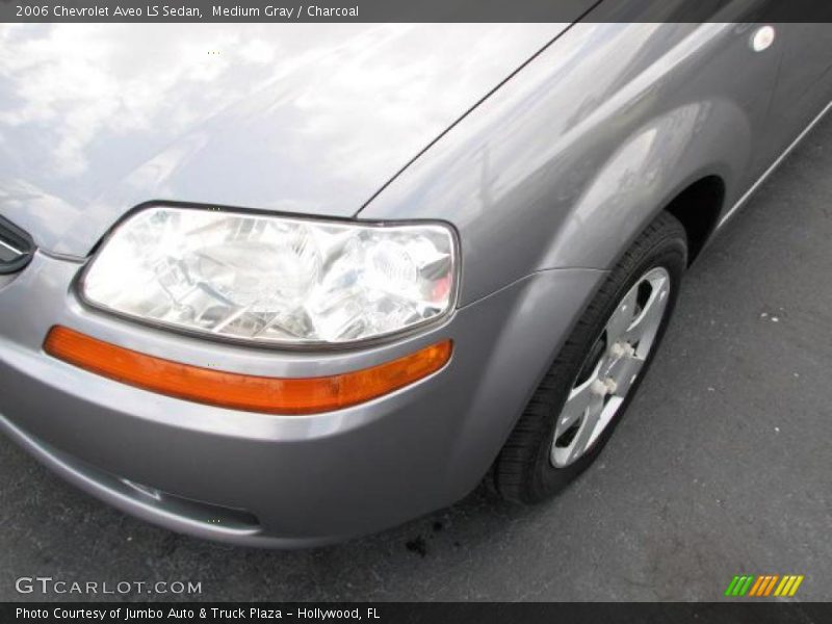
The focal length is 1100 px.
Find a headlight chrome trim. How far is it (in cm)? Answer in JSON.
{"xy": [277, 343], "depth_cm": 131.2}
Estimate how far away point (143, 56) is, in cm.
147.6
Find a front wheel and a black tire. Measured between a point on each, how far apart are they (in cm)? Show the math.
Front wheel: at (596, 368), depth ≈ 171.2 cm
Black tire: at (553, 389), depth ≈ 153.0 cm
Offset in the image plane ≈ 9.1 cm
Depth offset = 171.2 - 153.0 = 18.2 cm
Straight-line distance = √(offset in the image plane² + depth offset²) = √(9.1² + 18.2²) = 20.3 cm
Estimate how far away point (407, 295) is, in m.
1.324
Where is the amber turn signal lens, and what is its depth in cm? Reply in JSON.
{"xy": [243, 383], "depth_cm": 131.0}
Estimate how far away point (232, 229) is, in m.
1.331
